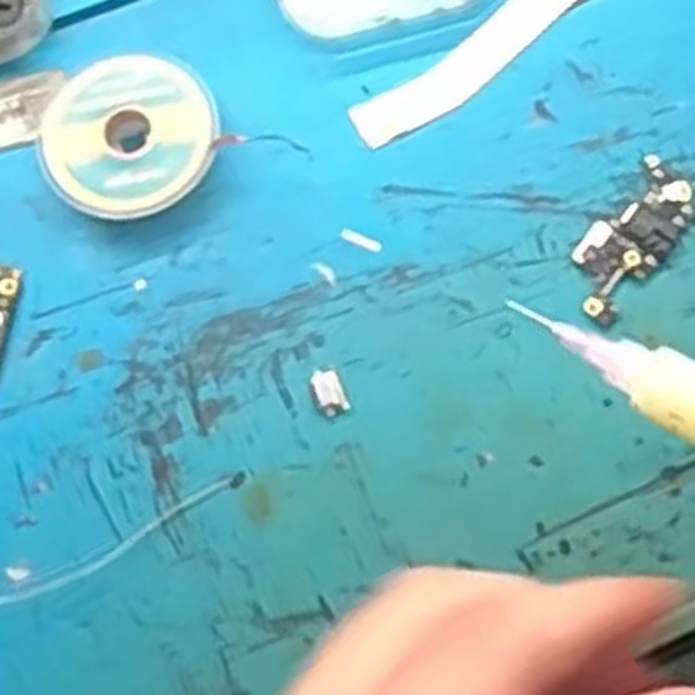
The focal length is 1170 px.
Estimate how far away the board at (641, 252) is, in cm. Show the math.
Edges: (689, 180), (583, 311)
True size ≈ 4.3 cm
Size in the image = √((689 - 583)² + (311 - 180)²) = 169 px
Depth = focal length · true size / size in the image = 1170 · 4.3 / 169 = 29.8 cm
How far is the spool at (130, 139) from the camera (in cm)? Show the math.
Edges: (37, 139), (223, 139)
True size ≈ 4.8 cm
Size in the image = 223 - 37 = 186 px
Depth = focal length · true size / size in the image = 1170 · 4.8 / 186 = 30.2 cm
